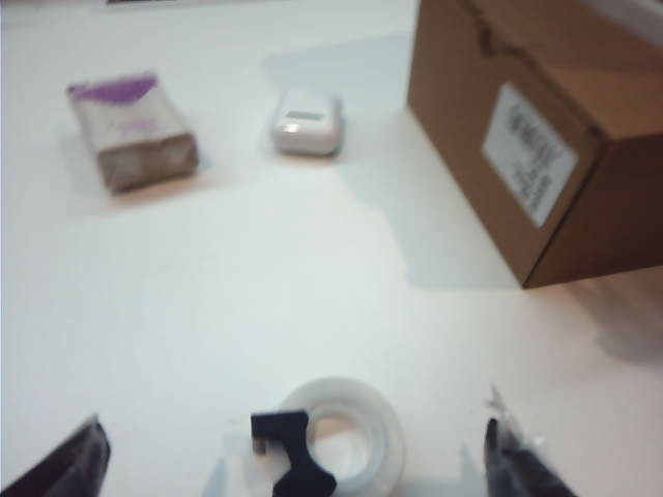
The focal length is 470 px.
What's the forward offset of the cardboard box seen at (535, 97) from the fingertips along the tool axis in inches? A rough figure will do.
=> 6 inches
How far to the left or right of where the gripper is pointing is the cardboard box seen at (535, 97) in inches? A rough figure will do.
=> 4 inches to the right
